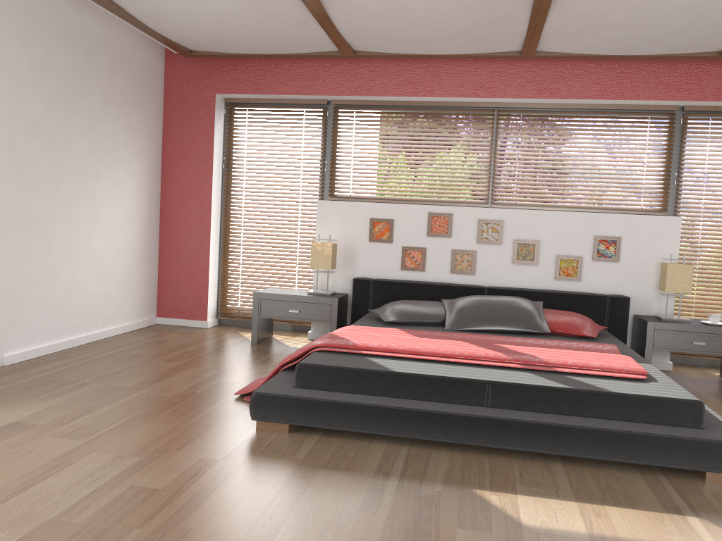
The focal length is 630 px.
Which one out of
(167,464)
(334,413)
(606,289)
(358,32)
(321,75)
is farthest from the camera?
(321,75)

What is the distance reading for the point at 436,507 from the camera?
7.31 feet

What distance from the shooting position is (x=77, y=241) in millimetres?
4560

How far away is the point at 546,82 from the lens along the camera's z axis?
5035mm

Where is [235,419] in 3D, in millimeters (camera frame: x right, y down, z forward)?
(-624, 739, 3099)

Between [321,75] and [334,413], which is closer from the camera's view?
[334,413]

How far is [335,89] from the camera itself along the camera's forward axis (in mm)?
5351

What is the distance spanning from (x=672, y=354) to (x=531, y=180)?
1834 millimetres

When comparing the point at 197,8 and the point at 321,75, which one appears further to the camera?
the point at 321,75

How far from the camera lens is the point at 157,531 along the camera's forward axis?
1952 mm

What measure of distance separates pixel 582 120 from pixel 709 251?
1471 mm

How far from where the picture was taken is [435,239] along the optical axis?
517 centimetres

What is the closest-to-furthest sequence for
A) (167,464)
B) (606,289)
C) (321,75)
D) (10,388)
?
(167,464) → (10,388) → (606,289) → (321,75)

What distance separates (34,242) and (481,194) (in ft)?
11.3

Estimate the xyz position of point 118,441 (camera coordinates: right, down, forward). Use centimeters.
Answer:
(-105, 74, 271)

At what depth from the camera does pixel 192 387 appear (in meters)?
3.64

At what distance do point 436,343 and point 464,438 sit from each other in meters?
0.81

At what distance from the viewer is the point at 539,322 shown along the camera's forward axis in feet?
14.1

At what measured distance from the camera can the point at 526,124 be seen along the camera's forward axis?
5.25 metres

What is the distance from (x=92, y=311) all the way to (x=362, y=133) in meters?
2.67

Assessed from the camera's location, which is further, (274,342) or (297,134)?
(297,134)

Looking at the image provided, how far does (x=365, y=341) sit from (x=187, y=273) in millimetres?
2819

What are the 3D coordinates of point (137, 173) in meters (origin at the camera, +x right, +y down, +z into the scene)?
(-1.89, -0.82, 5.29)
